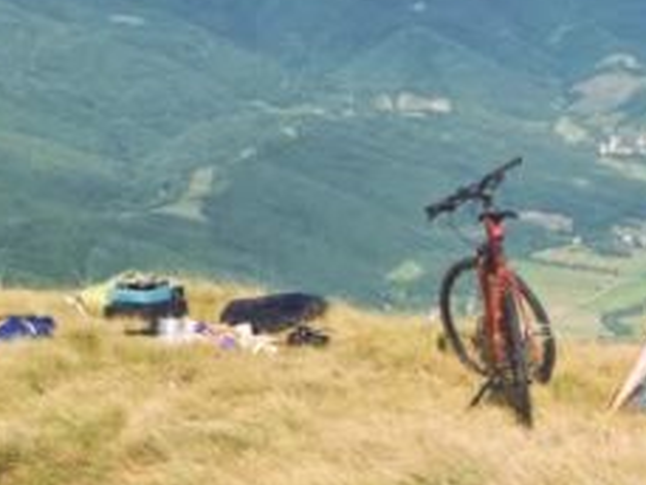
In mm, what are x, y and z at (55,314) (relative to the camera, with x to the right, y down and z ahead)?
(-4402, 1185, 21318)

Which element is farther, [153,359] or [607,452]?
[153,359]

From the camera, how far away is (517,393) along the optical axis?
1531 centimetres

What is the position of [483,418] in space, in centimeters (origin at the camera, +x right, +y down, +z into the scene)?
(195, 213, 1456)

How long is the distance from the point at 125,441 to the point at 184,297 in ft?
29.3

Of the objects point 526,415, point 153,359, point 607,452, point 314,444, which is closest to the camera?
point 607,452

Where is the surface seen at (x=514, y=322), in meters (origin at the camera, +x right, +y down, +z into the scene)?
(2.43, 1.03, 15.16)

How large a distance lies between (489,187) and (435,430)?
17.7ft

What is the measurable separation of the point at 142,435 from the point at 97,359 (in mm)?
4115

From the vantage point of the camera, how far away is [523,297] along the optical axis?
15580 millimetres

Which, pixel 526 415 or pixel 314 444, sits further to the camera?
pixel 526 415

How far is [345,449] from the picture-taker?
11598 millimetres

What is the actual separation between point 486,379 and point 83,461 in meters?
5.33

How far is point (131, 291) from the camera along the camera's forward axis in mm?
22067

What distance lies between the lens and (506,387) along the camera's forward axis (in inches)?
615

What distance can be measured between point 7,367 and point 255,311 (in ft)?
18.1

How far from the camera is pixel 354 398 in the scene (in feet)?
52.1

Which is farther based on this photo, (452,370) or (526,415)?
(452,370)

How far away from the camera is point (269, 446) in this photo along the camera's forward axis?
12987 mm

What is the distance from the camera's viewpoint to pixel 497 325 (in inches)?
611

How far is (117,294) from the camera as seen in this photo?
21996mm

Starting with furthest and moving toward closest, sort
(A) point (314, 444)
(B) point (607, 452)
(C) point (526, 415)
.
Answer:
(C) point (526, 415) > (A) point (314, 444) > (B) point (607, 452)

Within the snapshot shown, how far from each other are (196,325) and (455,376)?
483 cm
